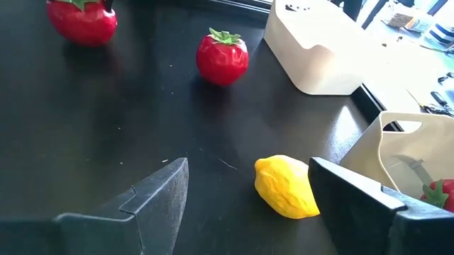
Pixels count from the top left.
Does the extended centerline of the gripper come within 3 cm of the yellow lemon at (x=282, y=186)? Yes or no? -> No.
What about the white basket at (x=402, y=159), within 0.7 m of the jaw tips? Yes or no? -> Yes.
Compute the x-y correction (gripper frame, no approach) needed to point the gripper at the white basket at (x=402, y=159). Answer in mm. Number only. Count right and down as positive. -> 222, 93
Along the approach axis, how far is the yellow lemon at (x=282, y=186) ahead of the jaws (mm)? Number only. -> 68
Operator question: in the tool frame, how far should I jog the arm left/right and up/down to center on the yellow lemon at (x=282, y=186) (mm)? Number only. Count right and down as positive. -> 32, 58
